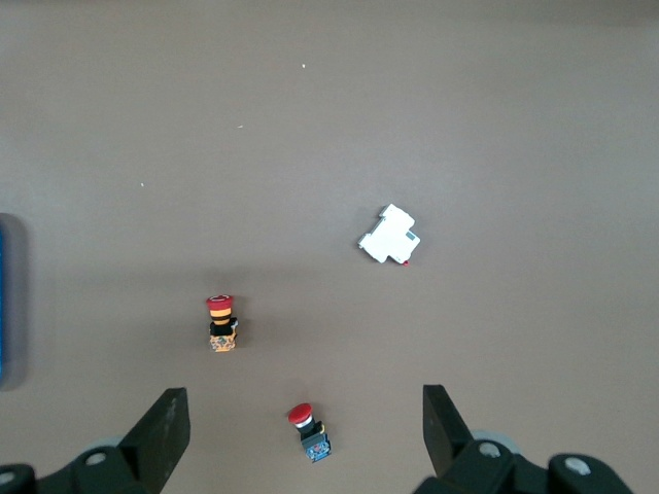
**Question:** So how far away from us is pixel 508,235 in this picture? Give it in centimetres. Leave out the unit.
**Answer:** 60.2

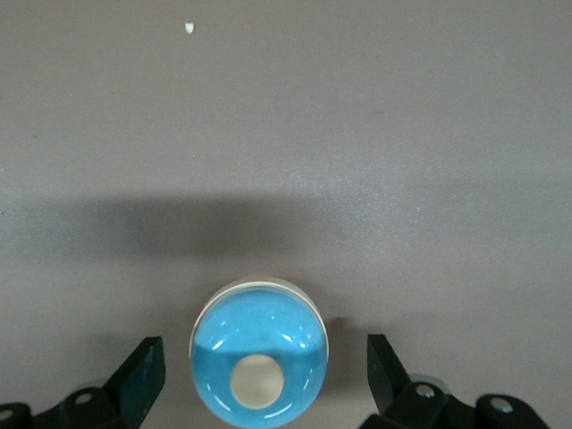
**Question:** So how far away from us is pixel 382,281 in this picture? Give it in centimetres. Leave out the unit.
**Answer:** 16.8

